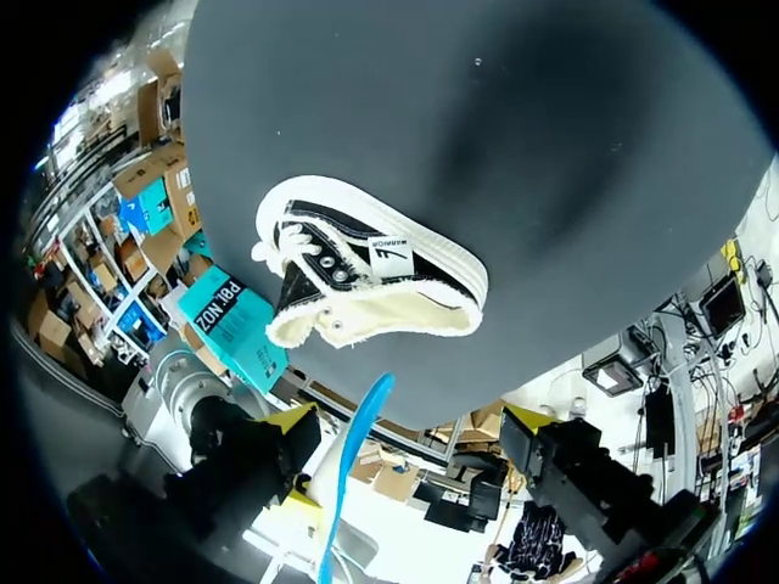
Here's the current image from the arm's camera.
The z-distance from the camera to the shoe is 0.194 m.
The estimated width of the shoe is 0.135 m.
